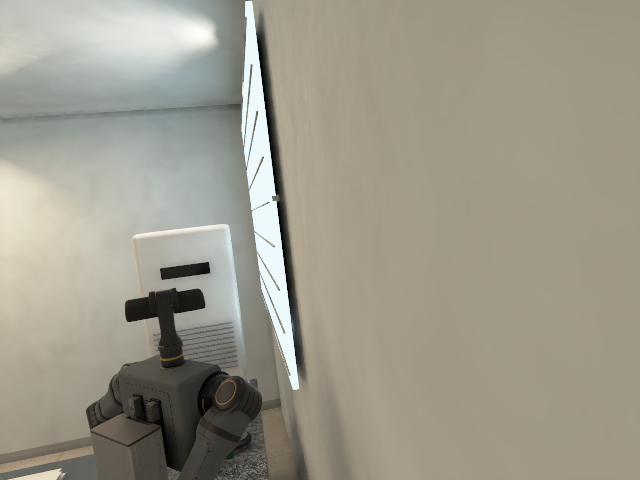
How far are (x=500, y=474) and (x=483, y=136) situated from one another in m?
0.286

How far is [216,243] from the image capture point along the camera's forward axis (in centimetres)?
244.5

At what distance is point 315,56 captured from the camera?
2.680ft

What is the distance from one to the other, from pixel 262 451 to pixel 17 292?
287.3 cm

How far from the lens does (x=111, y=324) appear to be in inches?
147.67

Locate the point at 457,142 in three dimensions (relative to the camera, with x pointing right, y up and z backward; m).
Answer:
(0.118, 0.084, -0.352)

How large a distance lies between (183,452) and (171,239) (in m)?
1.572

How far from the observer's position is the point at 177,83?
3124 mm

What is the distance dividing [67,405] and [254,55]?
12.104ft

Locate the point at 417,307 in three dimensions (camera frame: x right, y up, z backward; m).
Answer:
(0.115, -0.079, -0.480)

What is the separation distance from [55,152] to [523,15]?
4179mm

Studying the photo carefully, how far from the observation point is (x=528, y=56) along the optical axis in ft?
0.851

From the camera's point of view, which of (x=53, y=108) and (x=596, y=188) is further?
(x=53, y=108)

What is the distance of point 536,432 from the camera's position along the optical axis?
0.298m

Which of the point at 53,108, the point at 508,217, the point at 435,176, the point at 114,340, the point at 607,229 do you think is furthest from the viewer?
the point at 114,340

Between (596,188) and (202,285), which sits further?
(202,285)

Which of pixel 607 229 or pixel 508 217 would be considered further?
pixel 508 217

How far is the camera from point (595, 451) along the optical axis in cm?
24.7

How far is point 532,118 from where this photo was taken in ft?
0.862

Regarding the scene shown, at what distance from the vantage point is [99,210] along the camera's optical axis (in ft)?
12.076

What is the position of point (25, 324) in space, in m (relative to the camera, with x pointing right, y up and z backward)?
(-2.601, -0.746, -3.610)

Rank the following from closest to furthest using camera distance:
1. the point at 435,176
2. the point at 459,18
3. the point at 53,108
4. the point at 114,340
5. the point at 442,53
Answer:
1. the point at 459,18
2. the point at 442,53
3. the point at 435,176
4. the point at 53,108
5. the point at 114,340

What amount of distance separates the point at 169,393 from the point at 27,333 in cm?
344.9
